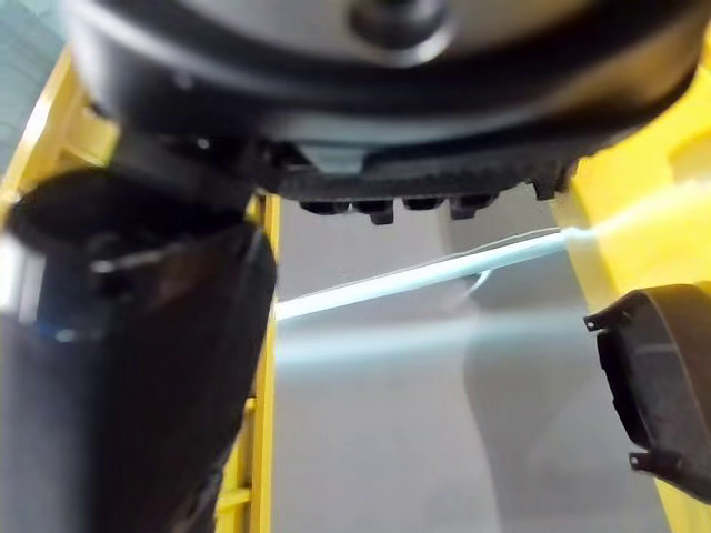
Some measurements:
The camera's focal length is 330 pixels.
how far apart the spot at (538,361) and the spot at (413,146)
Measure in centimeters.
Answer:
71.1 cm.
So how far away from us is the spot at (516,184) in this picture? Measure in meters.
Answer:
0.071 m.
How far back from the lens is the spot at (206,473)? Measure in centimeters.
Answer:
6.2 cm.
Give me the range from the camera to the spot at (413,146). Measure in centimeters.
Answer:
5.6 cm.
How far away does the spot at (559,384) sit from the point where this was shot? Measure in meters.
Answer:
0.635 m.
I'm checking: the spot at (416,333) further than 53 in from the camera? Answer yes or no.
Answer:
No.
